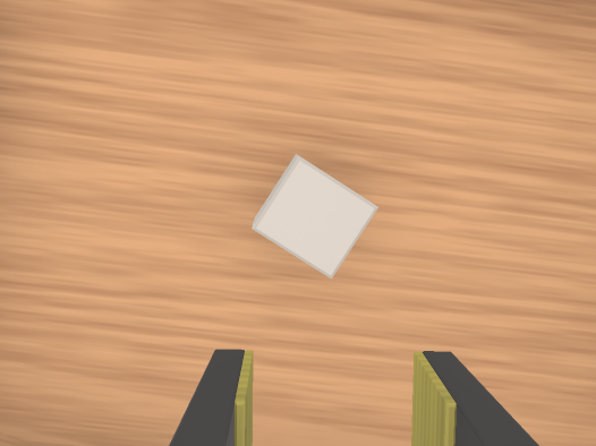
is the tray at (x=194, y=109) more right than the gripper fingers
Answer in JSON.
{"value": false}
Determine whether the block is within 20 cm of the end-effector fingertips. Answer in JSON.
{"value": true}
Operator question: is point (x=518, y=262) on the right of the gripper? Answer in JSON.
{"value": true}
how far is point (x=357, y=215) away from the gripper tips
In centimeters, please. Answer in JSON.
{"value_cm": 8.0}
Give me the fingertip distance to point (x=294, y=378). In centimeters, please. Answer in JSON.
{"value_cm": 11.0}
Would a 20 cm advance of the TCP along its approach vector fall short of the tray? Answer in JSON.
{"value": false}
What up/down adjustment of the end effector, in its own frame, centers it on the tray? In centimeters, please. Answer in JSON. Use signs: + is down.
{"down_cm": -6.5}
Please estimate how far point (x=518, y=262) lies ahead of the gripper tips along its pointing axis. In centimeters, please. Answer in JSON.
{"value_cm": 10.1}
